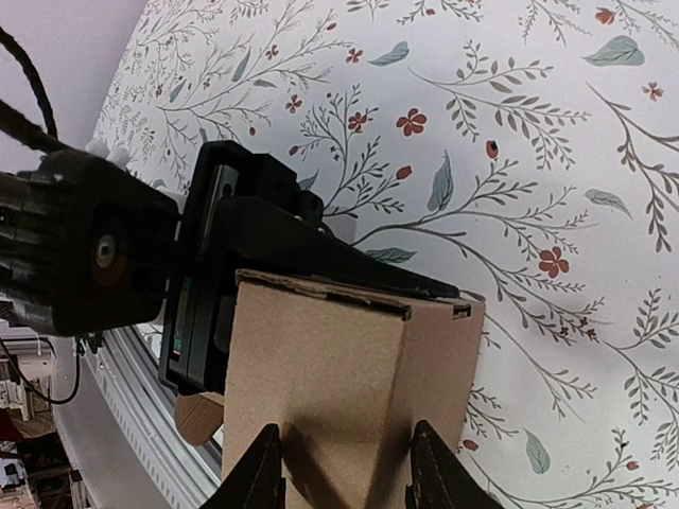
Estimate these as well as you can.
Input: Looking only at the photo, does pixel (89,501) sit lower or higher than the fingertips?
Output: lower
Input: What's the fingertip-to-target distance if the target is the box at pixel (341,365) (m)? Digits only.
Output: 0.027
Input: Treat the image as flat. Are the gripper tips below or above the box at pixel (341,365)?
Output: below
